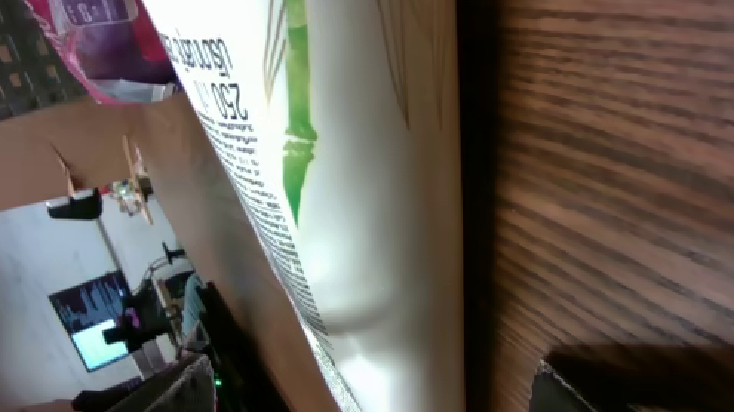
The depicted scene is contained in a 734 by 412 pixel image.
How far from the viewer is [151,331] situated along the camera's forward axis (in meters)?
2.491

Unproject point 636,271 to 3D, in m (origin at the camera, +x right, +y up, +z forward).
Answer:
(0.041, -0.010, 0.072)

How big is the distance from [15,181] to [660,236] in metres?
0.927

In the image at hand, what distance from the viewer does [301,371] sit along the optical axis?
11.69 inches

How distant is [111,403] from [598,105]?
40.2cm

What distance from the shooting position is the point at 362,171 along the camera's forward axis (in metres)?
0.073

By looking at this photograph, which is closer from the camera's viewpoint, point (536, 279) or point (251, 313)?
point (536, 279)

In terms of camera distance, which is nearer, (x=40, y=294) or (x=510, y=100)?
(x=510, y=100)

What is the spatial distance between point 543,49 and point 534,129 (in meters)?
0.013

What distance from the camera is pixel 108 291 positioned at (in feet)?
8.596

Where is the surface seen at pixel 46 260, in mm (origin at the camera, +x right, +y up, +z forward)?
(-2423, -410, 3646)

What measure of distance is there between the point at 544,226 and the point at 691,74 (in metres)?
0.035

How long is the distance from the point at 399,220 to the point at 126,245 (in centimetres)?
429.2

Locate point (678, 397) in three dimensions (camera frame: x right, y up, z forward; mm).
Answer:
(48, -30, 73)

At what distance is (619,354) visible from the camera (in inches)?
3.16

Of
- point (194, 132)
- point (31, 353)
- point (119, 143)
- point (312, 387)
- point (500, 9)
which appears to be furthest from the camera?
point (31, 353)

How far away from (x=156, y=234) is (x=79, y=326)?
1499mm

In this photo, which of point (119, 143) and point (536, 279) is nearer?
point (536, 279)

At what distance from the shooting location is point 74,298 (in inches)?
101.11

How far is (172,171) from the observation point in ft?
1.678

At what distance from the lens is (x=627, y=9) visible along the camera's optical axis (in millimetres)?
60

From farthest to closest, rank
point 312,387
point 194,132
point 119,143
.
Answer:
point 119,143 → point 194,132 → point 312,387

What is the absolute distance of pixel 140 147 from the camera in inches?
30.81
